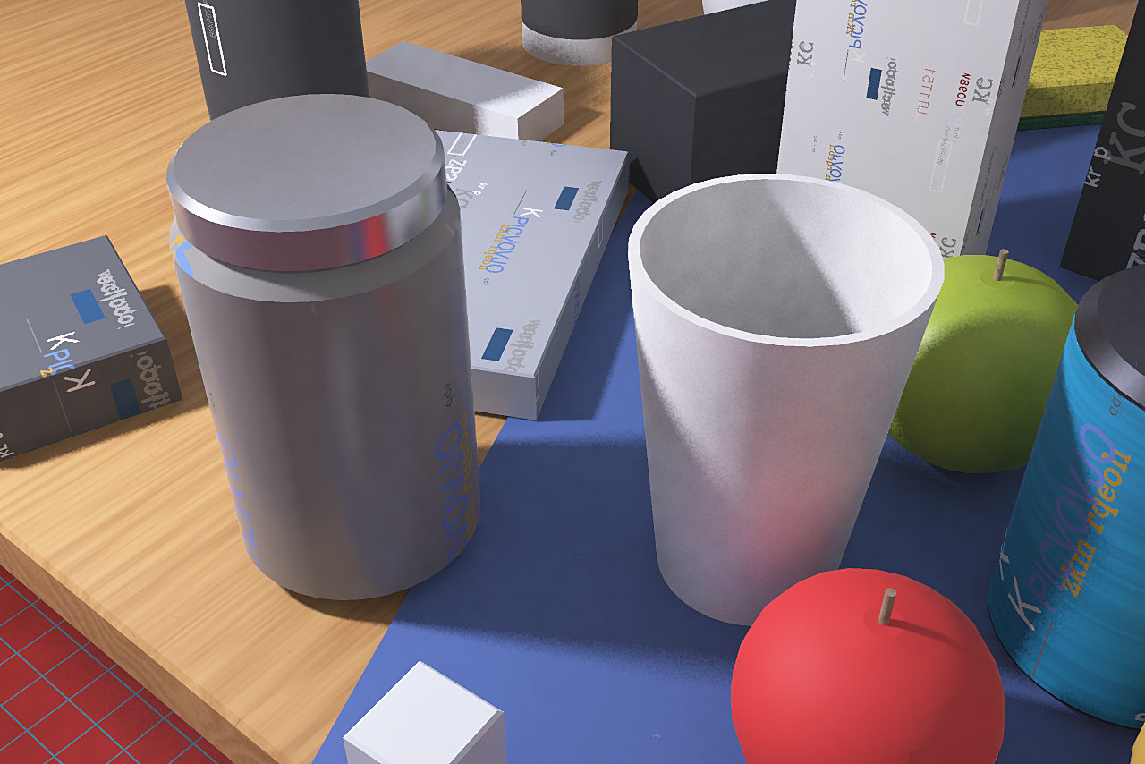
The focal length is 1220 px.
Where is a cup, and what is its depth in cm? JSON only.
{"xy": [765, 405], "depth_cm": 29.7}
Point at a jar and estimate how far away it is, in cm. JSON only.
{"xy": [332, 338], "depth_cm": 30.3}
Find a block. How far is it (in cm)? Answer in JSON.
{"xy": [464, 94], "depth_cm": 59.7}
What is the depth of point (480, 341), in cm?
43.7
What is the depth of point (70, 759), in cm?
105.7
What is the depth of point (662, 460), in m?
0.336
